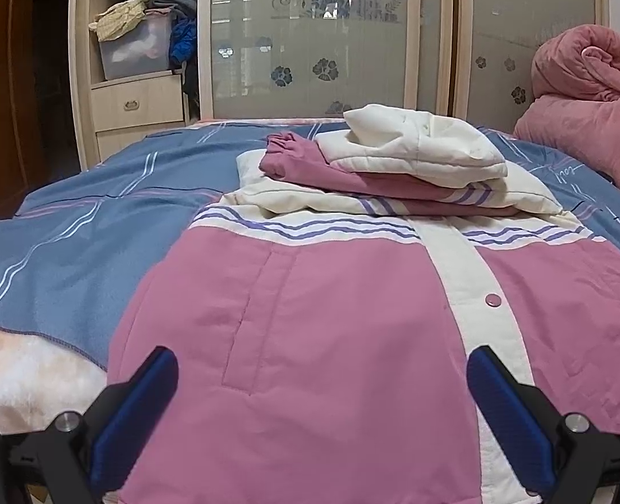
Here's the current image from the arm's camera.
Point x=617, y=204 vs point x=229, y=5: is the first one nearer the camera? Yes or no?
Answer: Yes.
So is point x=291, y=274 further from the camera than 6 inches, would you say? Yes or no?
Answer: Yes.
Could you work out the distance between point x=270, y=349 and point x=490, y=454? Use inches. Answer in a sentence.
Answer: In the real scene, point x=270, y=349 and point x=490, y=454 are separated by 6.6 inches, point to point.
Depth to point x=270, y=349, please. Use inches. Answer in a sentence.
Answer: The photo places point x=270, y=349 at a depth of 9.0 inches.
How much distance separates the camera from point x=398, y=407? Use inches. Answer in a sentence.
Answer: The z-distance from the camera to point x=398, y=407 is 8.0 inches.
